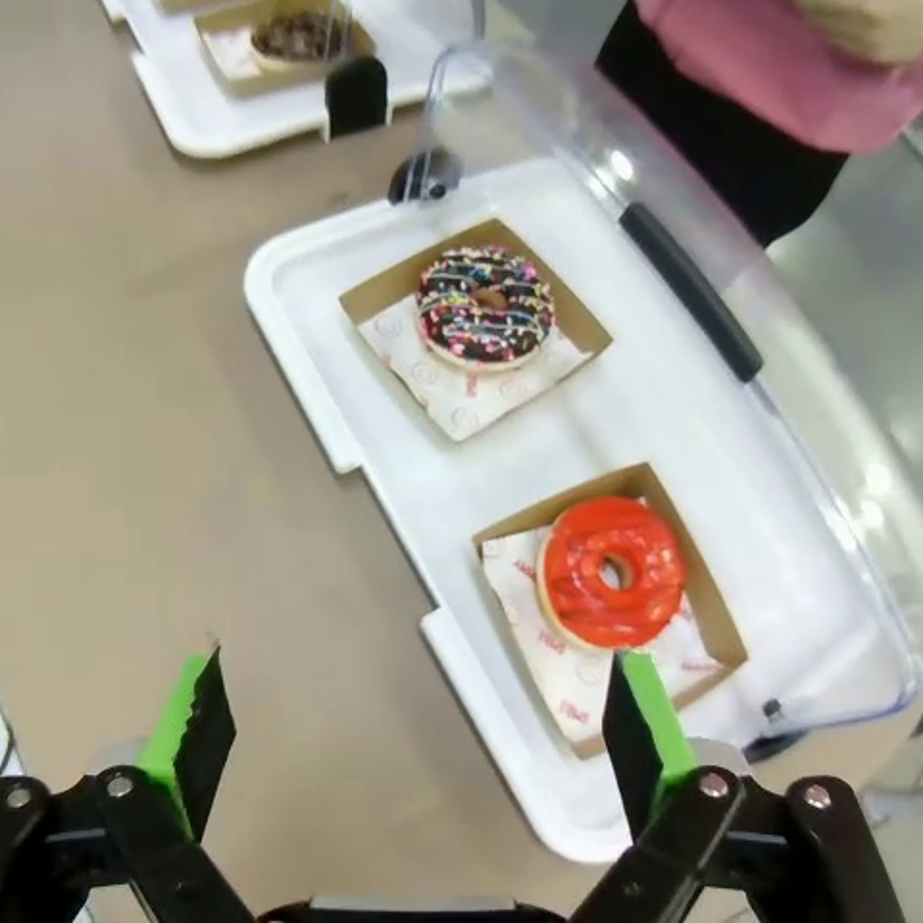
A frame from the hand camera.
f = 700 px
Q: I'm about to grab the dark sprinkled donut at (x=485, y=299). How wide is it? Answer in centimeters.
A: Best guess: 8.9cm.
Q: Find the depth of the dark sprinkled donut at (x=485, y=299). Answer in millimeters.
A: 457mm or so.
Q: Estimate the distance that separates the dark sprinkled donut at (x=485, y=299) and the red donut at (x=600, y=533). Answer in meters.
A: Roughly 0.175m.
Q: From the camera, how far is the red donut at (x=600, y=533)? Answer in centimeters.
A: Around 39.4cm.
